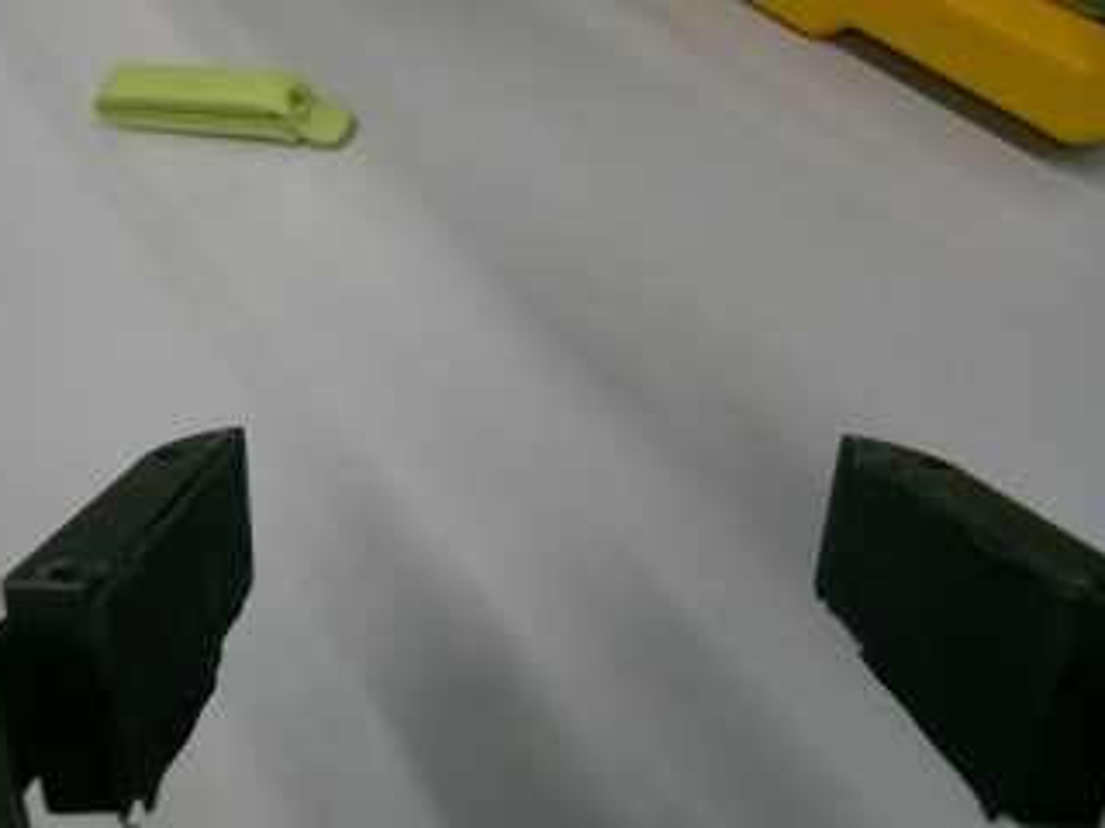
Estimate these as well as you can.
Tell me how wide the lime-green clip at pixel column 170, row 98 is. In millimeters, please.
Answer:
15 mm
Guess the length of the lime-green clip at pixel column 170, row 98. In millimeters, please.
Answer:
63 mm
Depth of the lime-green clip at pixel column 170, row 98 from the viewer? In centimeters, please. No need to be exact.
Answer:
18 cm
